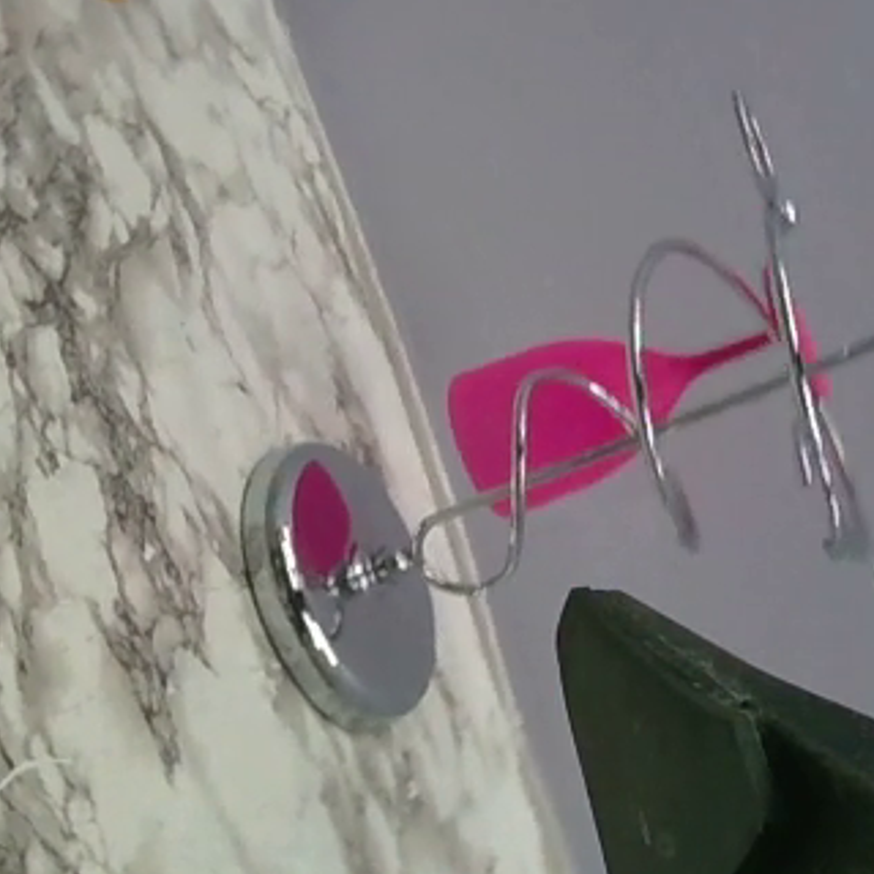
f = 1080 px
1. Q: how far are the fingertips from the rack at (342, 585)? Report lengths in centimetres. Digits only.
36.7
